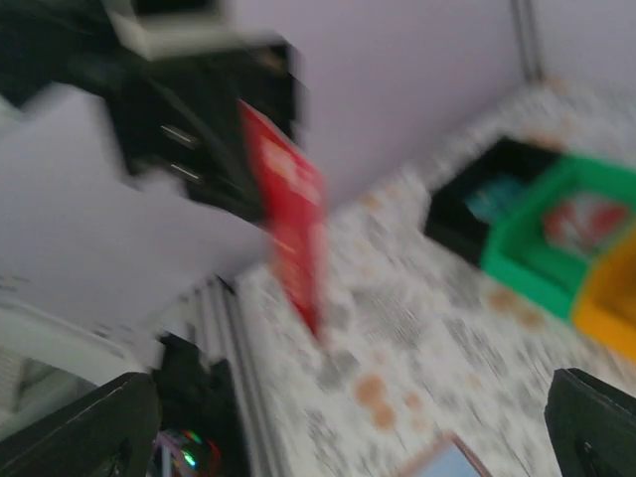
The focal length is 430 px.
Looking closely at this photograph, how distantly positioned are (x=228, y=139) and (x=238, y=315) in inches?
22.84

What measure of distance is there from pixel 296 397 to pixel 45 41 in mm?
453

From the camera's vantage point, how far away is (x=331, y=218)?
789 mm

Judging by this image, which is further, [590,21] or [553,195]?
[590,21]

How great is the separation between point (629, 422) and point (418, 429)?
42.0 cm

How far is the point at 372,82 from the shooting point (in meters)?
0.725

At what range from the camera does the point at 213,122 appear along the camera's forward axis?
0.181 meters

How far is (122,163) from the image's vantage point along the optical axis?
0.725 ft

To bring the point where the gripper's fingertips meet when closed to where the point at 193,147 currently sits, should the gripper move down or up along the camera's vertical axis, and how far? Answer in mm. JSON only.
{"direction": "up", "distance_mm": 78}

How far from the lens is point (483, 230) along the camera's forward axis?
59.1 centimetres

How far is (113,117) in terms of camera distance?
0.680 ft

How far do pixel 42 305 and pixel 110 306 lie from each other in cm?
39.6

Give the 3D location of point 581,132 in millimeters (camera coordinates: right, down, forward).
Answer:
(412, -166, 636)

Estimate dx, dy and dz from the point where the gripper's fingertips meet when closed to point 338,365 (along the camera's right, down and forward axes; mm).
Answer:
(19, 130, 458)

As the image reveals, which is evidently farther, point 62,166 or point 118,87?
point 62,166

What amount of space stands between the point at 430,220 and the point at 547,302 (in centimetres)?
20.0

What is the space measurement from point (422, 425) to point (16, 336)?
401mm

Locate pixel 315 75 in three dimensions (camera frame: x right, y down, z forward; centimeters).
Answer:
(-0.3, -26.3, 69.0)

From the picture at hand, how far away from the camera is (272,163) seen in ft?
0.502

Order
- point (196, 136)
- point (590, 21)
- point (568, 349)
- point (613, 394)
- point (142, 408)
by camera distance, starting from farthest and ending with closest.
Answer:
point (590, 21) → point (568, 349) → point (196, 136) → point (142, 408) → point (613, 394)

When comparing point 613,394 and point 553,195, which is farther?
point 553,195

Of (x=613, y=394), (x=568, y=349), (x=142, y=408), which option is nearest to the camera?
(x=613, y=394)

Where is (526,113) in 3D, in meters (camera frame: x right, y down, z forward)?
(0.371, -0.222, 0.734)

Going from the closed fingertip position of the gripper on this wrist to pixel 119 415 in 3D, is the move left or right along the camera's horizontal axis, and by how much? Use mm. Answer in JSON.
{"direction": "left", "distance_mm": 47}

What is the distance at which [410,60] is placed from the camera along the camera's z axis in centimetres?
72.5

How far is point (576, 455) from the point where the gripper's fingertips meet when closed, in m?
0.047

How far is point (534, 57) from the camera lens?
0.775 meters
